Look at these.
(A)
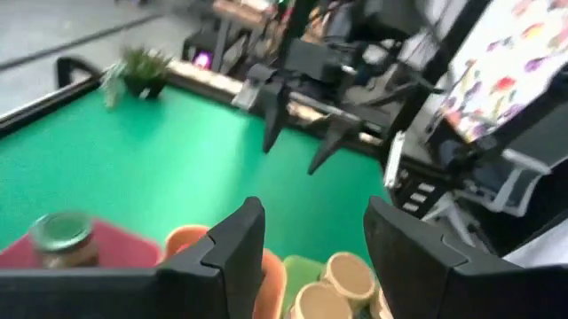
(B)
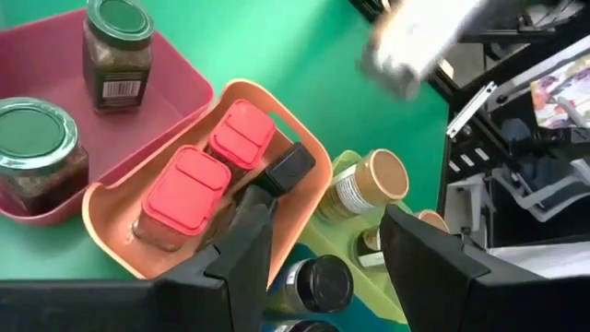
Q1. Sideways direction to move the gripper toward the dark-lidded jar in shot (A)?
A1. Left

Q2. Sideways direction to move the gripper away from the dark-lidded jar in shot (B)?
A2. Right

